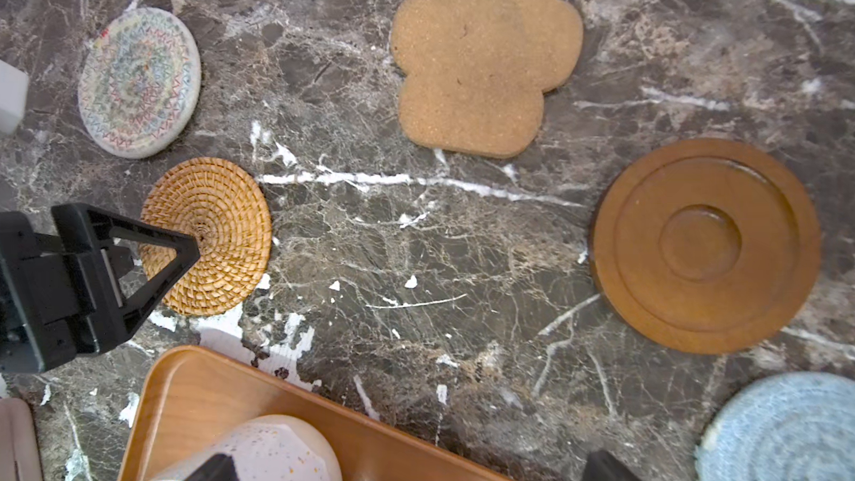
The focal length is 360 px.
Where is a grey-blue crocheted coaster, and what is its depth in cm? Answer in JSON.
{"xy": [811, 448], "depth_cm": 18.8}
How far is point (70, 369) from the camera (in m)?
0.280
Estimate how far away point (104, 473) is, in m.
0.272
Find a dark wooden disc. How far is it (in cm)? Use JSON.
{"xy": [707, 228], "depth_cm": 19.7}
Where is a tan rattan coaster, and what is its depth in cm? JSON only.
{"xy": [205, 199], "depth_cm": 25.7}
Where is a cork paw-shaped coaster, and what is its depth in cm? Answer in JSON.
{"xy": [487, 38], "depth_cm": 22.4}
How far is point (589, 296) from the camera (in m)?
0.214
